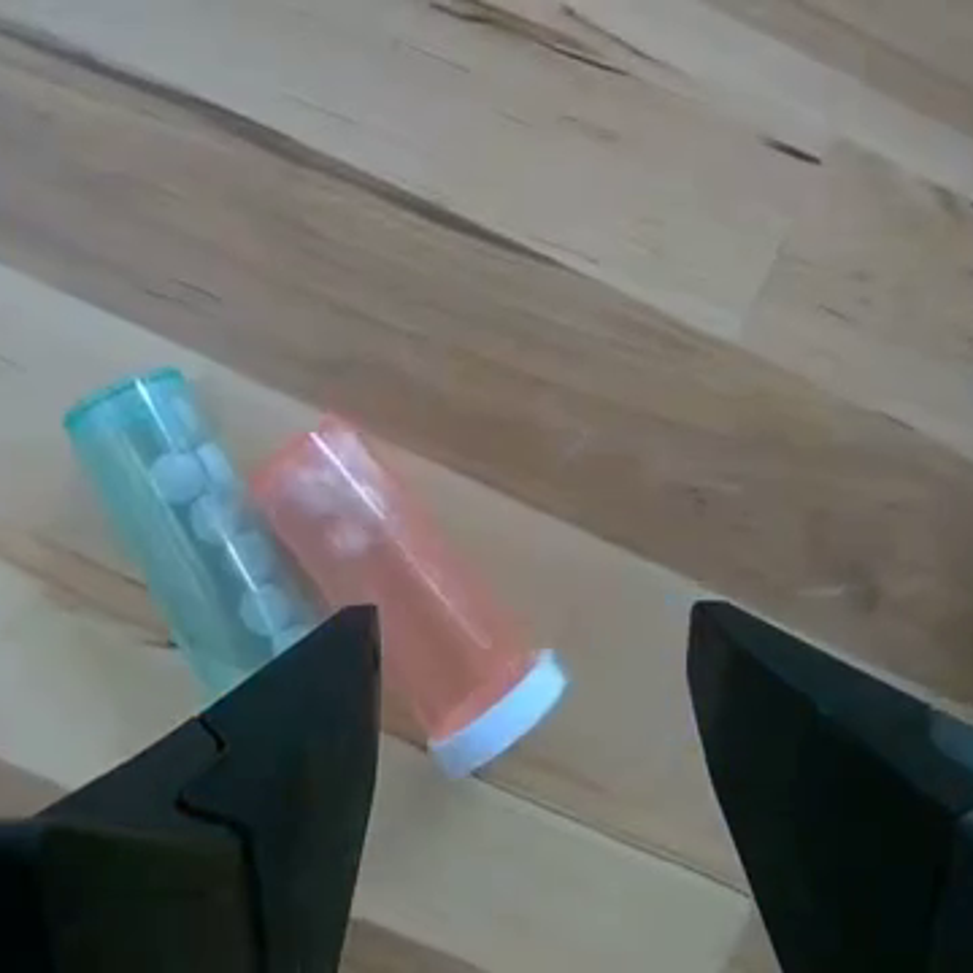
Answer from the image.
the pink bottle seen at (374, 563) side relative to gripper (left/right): left
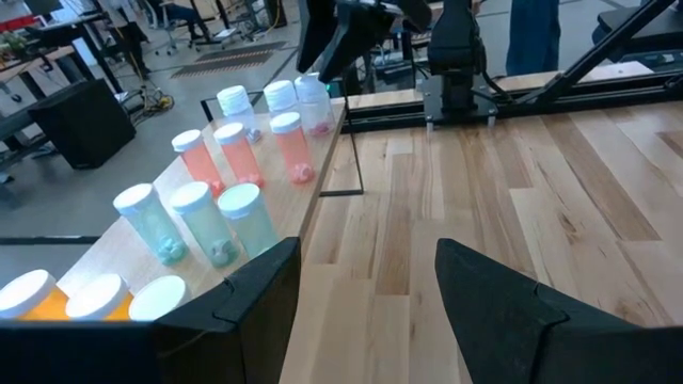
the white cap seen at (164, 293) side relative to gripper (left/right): left
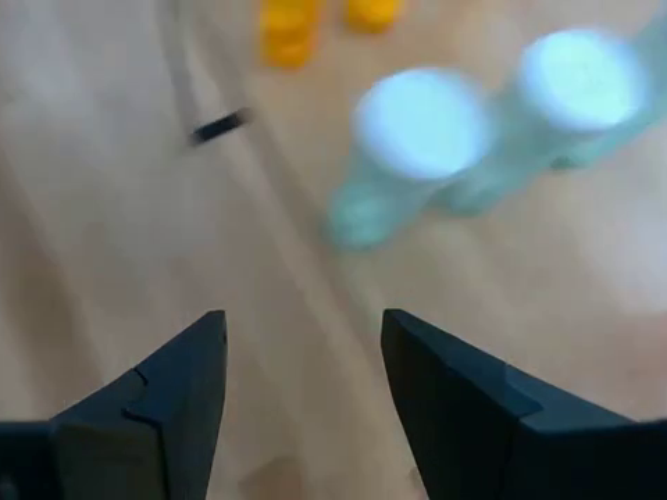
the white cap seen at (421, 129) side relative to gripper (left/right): right
